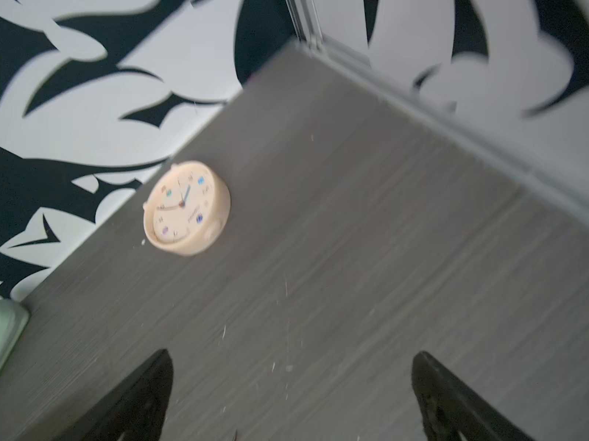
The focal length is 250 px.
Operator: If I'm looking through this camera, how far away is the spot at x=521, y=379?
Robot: 18.9 cm
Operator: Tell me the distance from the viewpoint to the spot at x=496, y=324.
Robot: 20.7 cm
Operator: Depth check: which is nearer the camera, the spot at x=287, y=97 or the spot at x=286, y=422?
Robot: The spot at x=286, y=422
